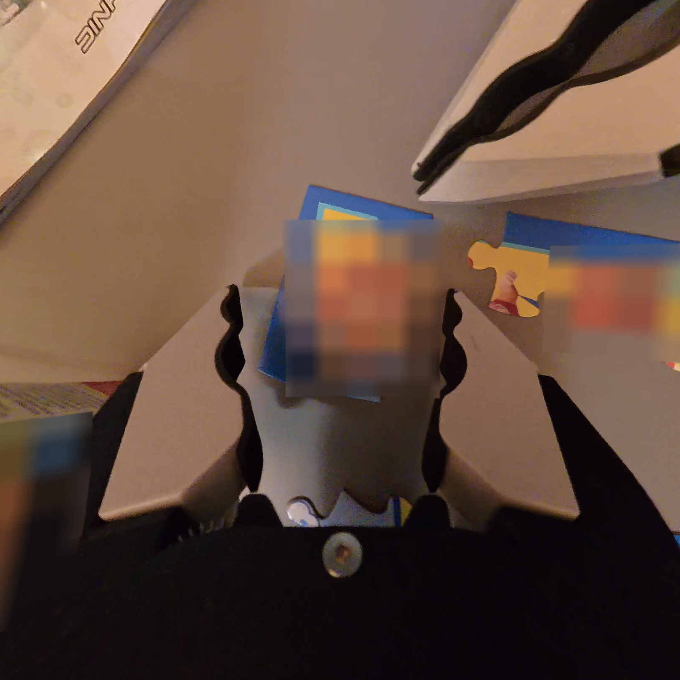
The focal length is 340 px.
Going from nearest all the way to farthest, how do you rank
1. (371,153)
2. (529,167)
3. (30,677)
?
(30,677) < (529,167) < (371,153)

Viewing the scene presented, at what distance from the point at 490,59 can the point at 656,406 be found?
15.6 centimetres

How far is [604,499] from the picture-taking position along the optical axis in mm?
62

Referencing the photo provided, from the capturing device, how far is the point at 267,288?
0.15 meters

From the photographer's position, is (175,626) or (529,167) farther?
(529,167)

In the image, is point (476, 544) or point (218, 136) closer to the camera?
point (476, 544)

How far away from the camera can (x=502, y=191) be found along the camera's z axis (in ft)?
0.31

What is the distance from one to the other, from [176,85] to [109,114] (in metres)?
0.04

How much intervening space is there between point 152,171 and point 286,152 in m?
0.06

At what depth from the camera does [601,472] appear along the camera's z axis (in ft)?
0.22

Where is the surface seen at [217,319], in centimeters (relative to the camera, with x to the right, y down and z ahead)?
(-3.9, -0.7, 11.0)

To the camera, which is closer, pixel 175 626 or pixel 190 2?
pixel 175 626

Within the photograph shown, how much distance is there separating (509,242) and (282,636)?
158 millimetres

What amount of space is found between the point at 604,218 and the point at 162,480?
193 mm

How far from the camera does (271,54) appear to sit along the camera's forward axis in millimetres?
155

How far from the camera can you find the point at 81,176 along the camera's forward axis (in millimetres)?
159

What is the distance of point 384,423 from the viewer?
153 mm

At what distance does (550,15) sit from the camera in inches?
2.96

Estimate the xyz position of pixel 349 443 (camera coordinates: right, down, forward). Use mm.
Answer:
(4, 46, 154)

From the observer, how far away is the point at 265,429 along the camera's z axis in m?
0.15

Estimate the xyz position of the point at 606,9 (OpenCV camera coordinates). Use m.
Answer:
(0.062, -0.077, 0.073)

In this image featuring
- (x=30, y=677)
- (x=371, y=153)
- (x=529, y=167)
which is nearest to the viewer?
(x=30, y=677)

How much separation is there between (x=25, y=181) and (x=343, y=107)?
150 millimetres
